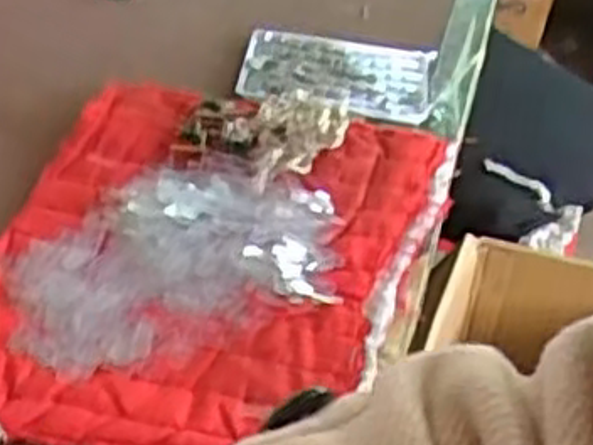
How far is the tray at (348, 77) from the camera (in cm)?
77.7
